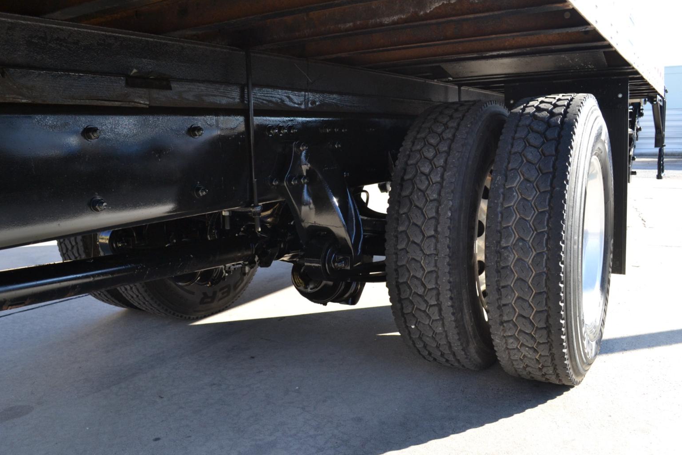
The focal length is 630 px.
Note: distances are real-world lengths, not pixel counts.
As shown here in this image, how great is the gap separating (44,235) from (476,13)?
5.31 feet

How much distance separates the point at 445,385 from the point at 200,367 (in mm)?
1265

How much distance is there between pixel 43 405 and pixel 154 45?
71.2 inches

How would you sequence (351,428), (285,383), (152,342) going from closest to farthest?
(351,428) → (285,383) → (152,342)

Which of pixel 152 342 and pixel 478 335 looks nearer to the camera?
pixel 478 335

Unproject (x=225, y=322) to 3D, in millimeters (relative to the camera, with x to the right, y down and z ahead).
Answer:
(-743, 614, 4035)

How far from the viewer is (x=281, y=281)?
5068 millimetres

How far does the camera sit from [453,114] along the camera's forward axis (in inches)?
117

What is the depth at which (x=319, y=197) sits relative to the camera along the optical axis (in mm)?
2793

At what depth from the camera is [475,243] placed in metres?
2.91

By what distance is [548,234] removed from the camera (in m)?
2.49

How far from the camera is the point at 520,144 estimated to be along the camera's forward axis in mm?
2638

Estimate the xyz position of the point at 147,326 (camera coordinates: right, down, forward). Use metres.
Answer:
(-1.23, 0.63, 3.99)

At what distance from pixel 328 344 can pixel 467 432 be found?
1.19 m

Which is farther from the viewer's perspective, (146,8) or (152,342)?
(152,342)

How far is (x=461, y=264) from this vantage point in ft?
8.95

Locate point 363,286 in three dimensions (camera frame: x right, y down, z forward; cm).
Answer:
(12, 31, 325)

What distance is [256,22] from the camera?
2229 mm

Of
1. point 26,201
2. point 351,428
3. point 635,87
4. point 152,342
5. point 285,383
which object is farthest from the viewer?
point 635,87

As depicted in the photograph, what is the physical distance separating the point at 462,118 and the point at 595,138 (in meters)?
0.62

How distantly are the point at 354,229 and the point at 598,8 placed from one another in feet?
4.54

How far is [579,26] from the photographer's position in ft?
8.00

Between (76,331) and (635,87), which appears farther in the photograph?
(635,87)
